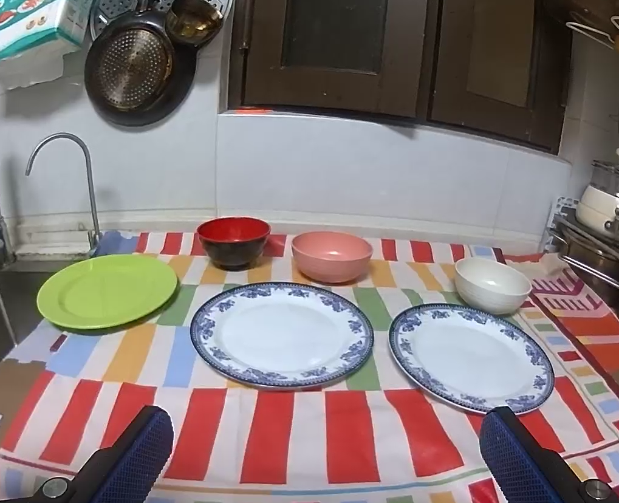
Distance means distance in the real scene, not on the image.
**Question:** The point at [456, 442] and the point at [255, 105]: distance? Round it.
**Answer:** 62 centimetres

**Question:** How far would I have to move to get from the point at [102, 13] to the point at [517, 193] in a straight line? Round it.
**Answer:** 87 centimetres

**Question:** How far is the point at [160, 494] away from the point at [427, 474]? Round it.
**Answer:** 21 centimetres

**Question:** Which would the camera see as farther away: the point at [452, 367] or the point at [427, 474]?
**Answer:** The point at [452, 367]

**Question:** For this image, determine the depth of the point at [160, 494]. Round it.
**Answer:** 21 centimetres

